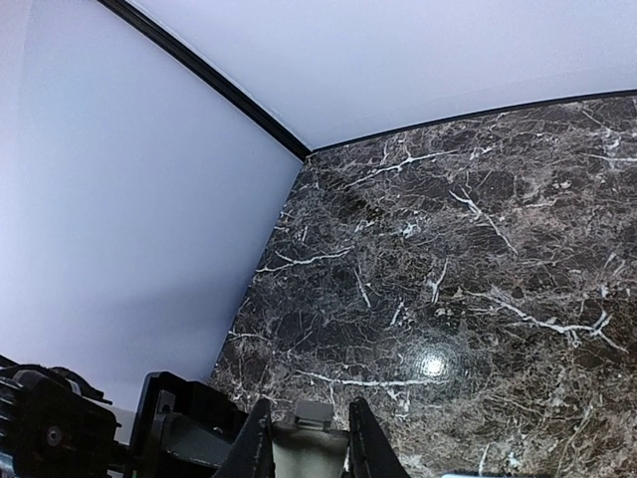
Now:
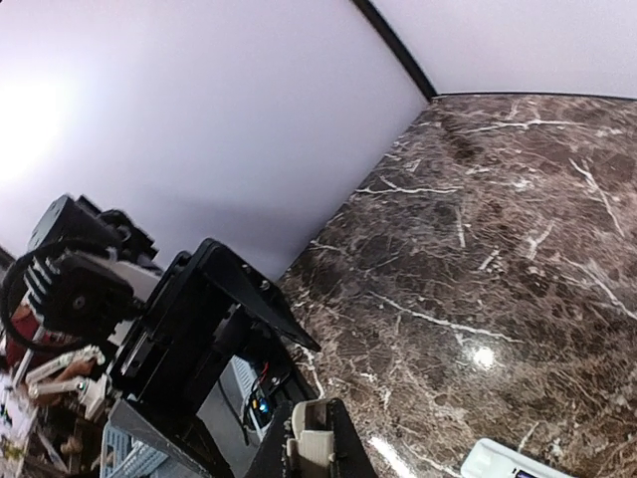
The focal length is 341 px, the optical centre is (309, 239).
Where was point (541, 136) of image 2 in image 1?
[417, 175]
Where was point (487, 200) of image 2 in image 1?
[380, 254]
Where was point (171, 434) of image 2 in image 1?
moved
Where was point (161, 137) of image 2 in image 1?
[58, 273]
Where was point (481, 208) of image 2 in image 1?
[376, 264]
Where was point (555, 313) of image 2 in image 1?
[472, 345]
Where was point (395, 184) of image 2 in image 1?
[290, 257]
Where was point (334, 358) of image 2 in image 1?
hidden
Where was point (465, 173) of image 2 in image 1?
[353, 231]
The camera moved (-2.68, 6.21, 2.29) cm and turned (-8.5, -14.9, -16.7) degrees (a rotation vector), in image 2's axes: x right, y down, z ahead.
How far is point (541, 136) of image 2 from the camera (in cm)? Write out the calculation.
Same point in image 1: (417, 175)
Lens distortion: too large to triangulate
Depth by eye ≈ 47.9 cm
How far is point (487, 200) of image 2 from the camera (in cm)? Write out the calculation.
Same point in image 1: (380, 254)
Lens distortion: too large to triangulate
Depth by eye ≈ 49.7 cm
